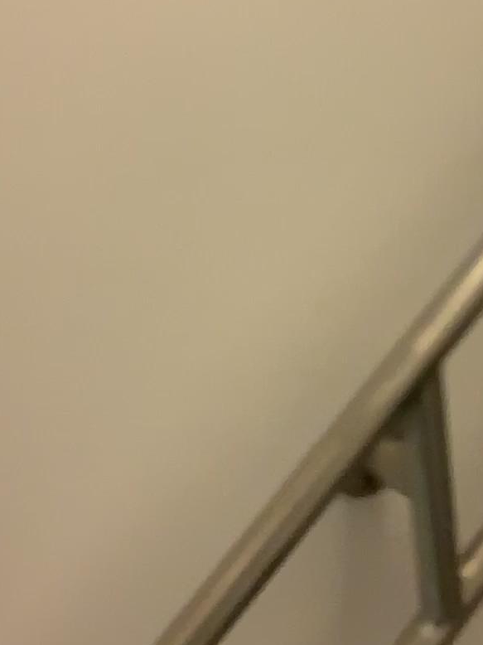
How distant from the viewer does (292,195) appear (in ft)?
3.09

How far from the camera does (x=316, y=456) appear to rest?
0.91 meters

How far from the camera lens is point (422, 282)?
102 cm

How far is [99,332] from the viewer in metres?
0.90

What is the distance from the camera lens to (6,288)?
0.86 meters

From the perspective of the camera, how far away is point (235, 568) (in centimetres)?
90

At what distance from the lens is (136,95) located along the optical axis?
86 cm

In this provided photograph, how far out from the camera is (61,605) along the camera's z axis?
94 cm

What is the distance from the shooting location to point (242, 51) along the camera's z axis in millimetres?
894

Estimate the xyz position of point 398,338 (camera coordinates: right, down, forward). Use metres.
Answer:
(0.11, 0.01, 0.95)
